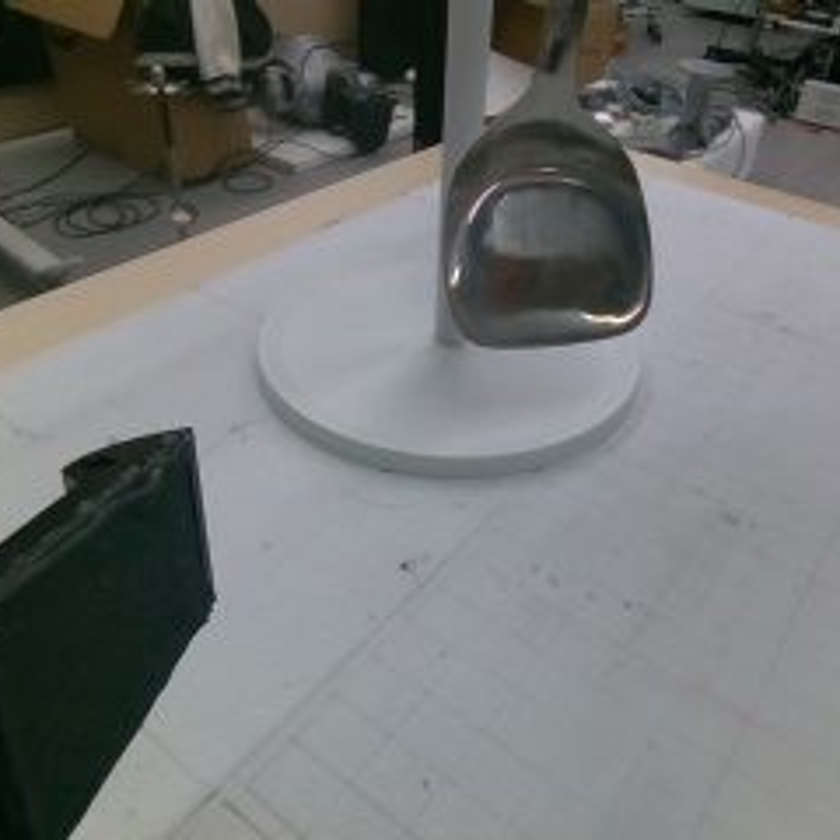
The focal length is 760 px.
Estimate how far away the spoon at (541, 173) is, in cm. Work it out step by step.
Actual size ~ 6.7 cm
Edge pixels: (456, 173), (635, 173)
Size in pixels = 635 - 456 = 179 px
Distance = focal length * actual size / size in pixels = 760 * 6.7 / 179 = 28.4 cm
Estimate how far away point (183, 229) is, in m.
1.766
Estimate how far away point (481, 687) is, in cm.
26.6
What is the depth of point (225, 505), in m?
0.325
